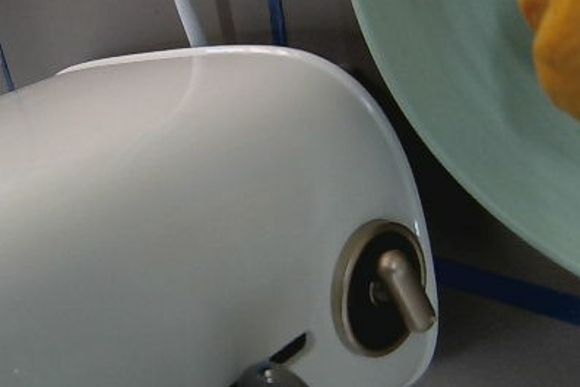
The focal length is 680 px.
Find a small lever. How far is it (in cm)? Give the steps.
Position in the image: (402, 285)
Endpoints: (385, 252), (425, 330)
Span in the image = √((425 − 385)² + (330 − 252)²) = 88 px
Actual span ≈ 2.4 cm
Depth = focal length × actual span ÷ span in the image = 680 × 2.4 ÷ 88 = 18.5 cm
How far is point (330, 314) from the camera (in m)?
0.183
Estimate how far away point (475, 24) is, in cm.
17.7
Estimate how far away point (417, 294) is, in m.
0.184
